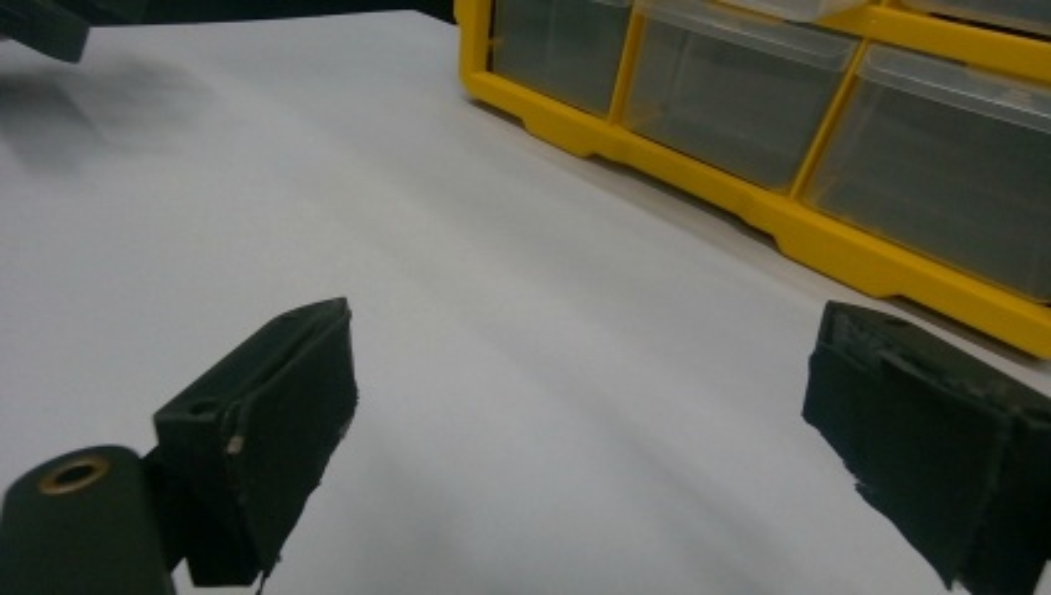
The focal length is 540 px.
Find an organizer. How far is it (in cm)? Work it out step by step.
Location: (739, 70)
Endpoints: (635, 71), (821, 115)
Size in the image = √((821 − 635)² + (115 − 71)²) = 191 px
True size ≈ 10.8 cm
Depth = focal length × true size / size in the image = 540 × 10.8 / 191 = 30.5 cm
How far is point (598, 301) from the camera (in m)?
0.241
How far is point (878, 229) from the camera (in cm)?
26.6
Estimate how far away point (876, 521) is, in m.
0.167
